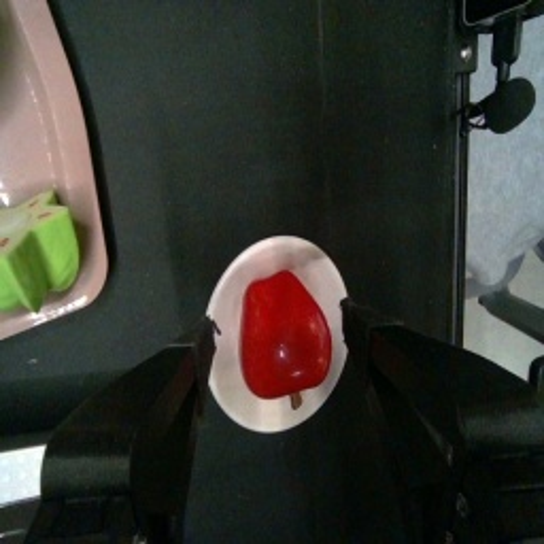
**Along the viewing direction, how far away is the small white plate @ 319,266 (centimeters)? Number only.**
21.1

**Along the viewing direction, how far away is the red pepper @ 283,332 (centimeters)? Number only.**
17.2

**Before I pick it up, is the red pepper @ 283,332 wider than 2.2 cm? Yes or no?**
yes

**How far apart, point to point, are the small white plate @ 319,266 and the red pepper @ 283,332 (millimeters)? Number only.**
53

